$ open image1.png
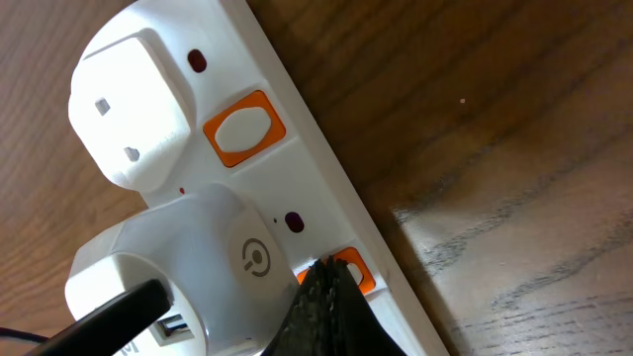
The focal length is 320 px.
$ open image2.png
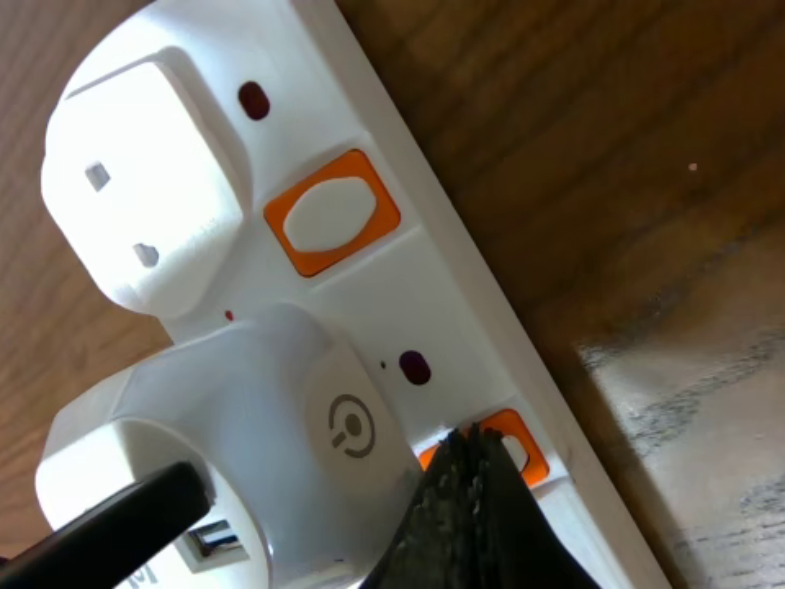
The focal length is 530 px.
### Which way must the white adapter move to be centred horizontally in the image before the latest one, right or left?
right

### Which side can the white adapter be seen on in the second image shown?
left

